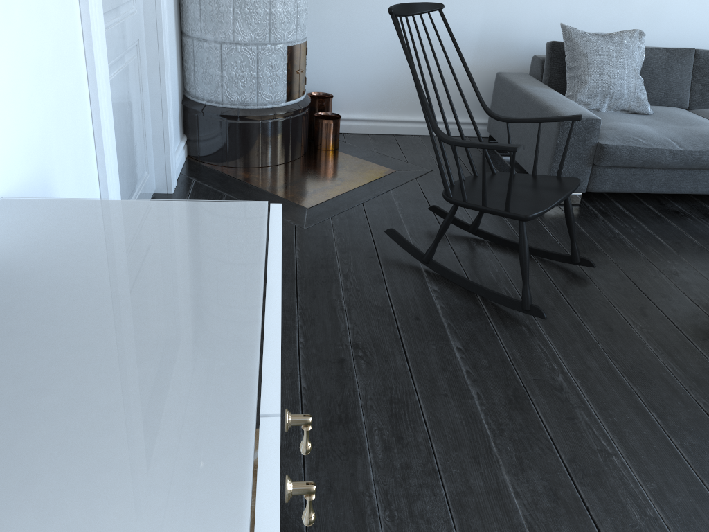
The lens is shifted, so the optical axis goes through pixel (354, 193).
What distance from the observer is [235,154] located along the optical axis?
11.1 ft

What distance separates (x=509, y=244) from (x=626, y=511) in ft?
4.41

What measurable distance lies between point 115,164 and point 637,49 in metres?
3.00

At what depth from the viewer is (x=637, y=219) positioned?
3.10 m

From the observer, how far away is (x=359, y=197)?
10.3ft

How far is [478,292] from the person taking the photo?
2345mm

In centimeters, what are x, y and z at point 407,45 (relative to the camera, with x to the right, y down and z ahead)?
(21, -59, 242)

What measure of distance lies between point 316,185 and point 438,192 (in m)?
0.66

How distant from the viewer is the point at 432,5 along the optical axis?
8.36ft

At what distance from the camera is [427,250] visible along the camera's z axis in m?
2.49

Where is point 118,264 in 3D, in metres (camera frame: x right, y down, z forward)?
(-3.75, 1.14, 9.69)

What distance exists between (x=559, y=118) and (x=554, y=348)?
3.02 ft

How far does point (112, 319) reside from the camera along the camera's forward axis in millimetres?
9334

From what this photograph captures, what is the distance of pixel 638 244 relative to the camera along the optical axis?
285 cm

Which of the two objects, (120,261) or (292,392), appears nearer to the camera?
(292,392)

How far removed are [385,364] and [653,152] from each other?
78.2 inches

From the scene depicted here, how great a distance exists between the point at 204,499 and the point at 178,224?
4188mm

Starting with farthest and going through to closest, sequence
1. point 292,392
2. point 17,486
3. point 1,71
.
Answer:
point 17,486
point 292,392
point 1,71

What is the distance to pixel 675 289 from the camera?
2485 millimetres

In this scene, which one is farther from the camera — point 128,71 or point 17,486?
point 17,486

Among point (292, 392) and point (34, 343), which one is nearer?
point (292, 392)

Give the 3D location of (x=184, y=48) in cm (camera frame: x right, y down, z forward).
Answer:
(-93, -79, 333)

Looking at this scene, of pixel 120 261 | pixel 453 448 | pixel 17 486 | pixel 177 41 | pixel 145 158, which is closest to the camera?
pixel 453 448
